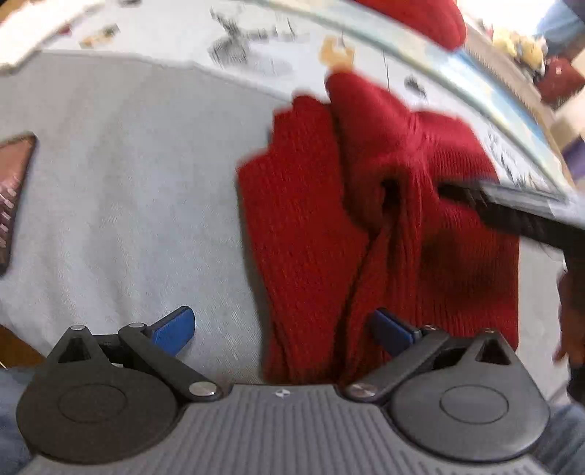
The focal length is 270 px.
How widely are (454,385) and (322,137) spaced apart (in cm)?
21.8

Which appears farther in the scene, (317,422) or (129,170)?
(129,170)

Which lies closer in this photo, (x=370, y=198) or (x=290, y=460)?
(x=290, y=460)

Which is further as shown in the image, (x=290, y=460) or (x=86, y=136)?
(x=86, y=136)

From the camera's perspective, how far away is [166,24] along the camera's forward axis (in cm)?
30.8

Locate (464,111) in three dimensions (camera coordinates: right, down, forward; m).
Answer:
(0.397, -0.293, 0.456)

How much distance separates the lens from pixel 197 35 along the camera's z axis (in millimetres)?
309

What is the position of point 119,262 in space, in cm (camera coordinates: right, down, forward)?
(-12.8, 1.5, 17.8)

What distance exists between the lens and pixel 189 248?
0.649 feet

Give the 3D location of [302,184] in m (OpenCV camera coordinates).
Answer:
(0.013, -0.046, 0.209)

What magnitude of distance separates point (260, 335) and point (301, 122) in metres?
0.188

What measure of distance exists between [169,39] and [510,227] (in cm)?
46.0

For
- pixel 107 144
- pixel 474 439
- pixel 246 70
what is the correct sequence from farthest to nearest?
1. pixel 246 70
2. pixel 107 144
3. pixel 474 439

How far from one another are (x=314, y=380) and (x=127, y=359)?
12.0cm

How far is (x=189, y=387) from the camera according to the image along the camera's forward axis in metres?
0.060

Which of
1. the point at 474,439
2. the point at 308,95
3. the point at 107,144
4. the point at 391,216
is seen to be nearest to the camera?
the point at 474,439

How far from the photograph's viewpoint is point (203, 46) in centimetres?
30.0

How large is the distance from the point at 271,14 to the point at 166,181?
443mm

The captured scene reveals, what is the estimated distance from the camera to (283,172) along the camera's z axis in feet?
0.705

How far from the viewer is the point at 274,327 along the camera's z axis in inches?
6.96

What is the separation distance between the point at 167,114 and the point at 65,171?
12.1cm

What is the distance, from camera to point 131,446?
0.116 feet

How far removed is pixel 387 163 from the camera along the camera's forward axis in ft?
0.581
